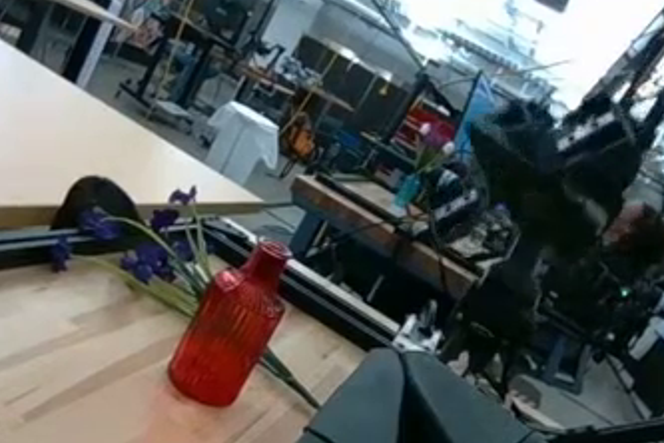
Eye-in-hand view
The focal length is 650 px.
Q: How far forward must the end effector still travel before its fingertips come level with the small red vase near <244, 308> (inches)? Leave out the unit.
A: 13.8
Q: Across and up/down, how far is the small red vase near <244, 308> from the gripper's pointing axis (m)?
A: left: 0.089, down: 0.136
